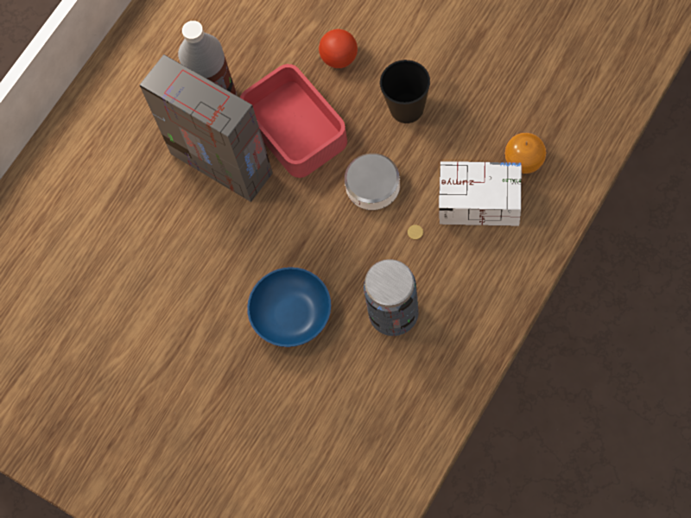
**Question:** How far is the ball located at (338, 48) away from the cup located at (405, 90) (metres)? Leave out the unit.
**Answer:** 0.13

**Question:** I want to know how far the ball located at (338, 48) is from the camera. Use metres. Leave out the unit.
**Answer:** 2.13

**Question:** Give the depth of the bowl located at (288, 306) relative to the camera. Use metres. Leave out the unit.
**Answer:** 2.03

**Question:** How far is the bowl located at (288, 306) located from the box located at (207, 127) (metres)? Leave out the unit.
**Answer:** 0.31

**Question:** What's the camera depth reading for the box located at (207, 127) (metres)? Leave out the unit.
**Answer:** 1.92

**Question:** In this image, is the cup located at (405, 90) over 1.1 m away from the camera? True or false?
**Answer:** true

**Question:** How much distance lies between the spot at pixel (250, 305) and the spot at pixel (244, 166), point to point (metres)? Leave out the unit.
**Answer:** 0.21

